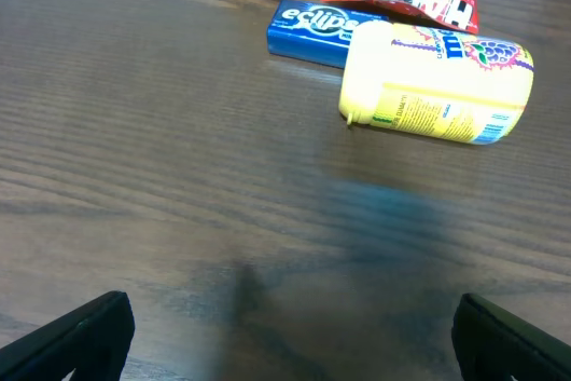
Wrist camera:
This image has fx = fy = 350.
Swiping on a touchscreen showing this image from the red packet @ (449, 8) straight over to the blue Oreo pack, would the swipe go left or right?
left
To make the blue Oreo pack's bounding box enclose the yellow bottle @ (436, 83) as well, do you extend it on the left or right side?
right
